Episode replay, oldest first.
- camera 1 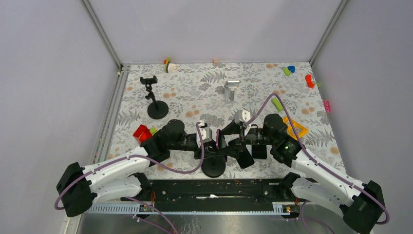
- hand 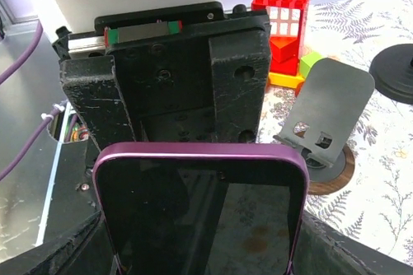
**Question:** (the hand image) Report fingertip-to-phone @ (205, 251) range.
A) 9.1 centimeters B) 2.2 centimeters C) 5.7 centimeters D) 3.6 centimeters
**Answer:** B

